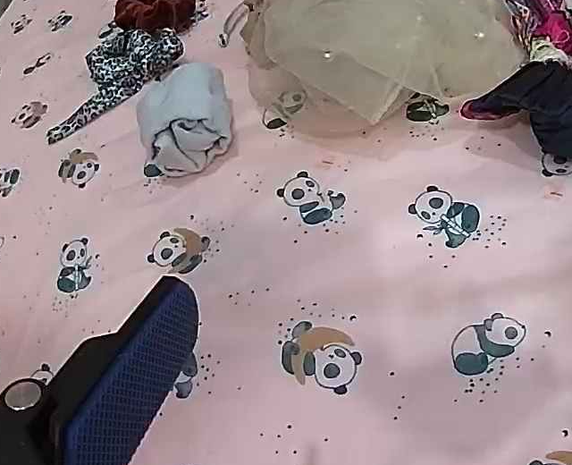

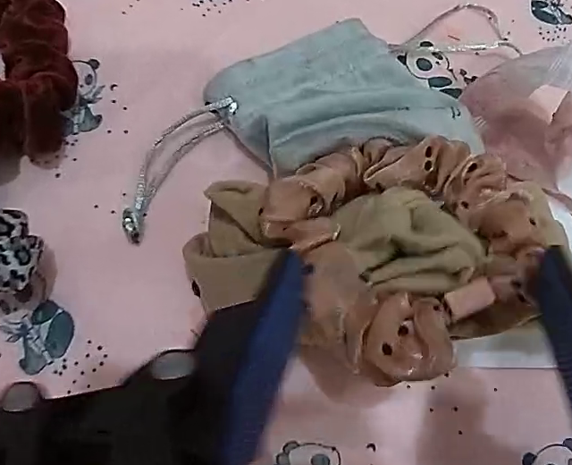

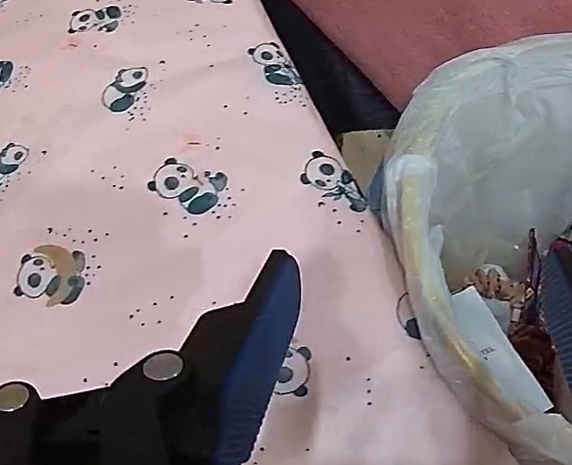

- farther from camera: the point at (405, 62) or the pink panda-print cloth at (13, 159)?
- the point at (405, 62)
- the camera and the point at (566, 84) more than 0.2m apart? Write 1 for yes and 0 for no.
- 1
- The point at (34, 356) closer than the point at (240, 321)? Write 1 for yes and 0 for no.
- 0
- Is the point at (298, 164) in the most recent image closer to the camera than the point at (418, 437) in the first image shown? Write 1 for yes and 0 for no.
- 0
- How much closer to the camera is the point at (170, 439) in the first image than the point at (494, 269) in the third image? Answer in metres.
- 0.191m
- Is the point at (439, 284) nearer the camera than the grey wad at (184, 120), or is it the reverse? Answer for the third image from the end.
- the point at (439, 284)
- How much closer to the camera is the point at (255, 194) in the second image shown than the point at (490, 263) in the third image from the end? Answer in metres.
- 0.097m
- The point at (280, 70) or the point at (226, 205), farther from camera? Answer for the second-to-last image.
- the point at (280, 70)
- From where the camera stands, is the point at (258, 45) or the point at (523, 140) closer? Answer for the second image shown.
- the point at (523, 140)
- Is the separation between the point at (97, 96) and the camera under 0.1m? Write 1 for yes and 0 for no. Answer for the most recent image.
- 0
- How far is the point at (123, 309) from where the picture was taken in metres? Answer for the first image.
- 0.287m
